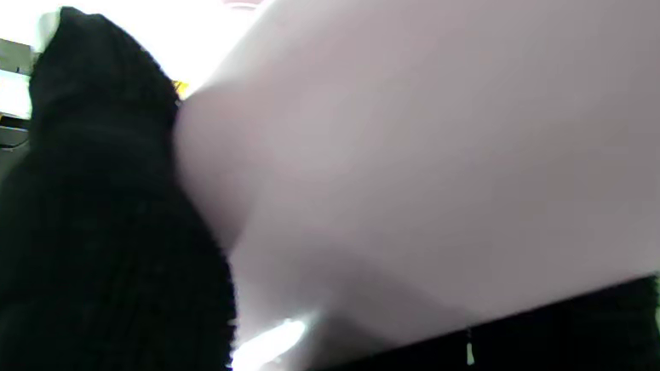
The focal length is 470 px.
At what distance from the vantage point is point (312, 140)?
7.3cm

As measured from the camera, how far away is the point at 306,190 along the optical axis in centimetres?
7.7

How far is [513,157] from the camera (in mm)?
62

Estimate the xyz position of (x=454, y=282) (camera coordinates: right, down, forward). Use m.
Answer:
(0.022, 0.017, 0.079)

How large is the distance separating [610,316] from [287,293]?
0.225 ft

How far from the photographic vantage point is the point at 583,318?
0.093 meters

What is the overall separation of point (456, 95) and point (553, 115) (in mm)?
13

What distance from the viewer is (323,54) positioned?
6.8 centimetres

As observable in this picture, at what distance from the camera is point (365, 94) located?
0.067m

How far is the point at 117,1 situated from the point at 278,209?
532 millimetres

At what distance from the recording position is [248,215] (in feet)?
0.276

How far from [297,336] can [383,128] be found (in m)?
0.055

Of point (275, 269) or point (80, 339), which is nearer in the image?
point (80, 339)

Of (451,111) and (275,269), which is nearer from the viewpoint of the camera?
(451,111)

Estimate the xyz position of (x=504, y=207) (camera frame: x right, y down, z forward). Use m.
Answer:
(0.026, 0.003, 0.067)

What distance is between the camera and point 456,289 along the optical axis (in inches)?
3.14

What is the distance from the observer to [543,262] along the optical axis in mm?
70

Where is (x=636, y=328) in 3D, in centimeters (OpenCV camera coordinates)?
(6.5, 3.0, 8.8)
